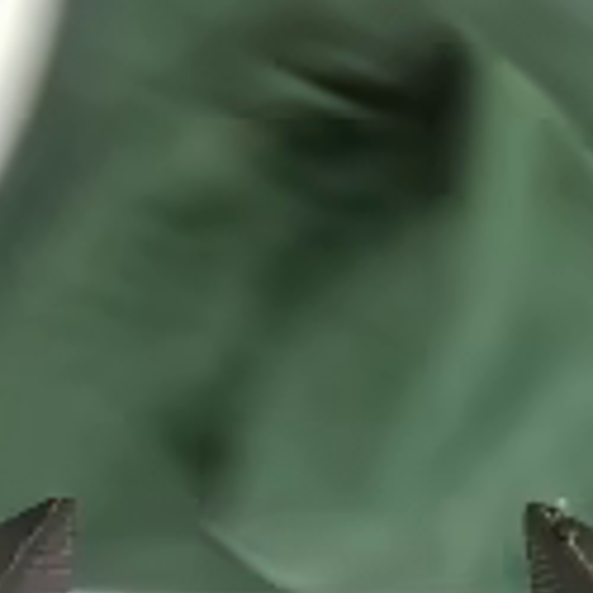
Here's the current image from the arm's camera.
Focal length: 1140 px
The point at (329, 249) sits 27.8 centimetres from the camera.
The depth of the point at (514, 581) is 32.3 centimetres.
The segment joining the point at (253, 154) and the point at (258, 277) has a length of 2.9 centimetres.
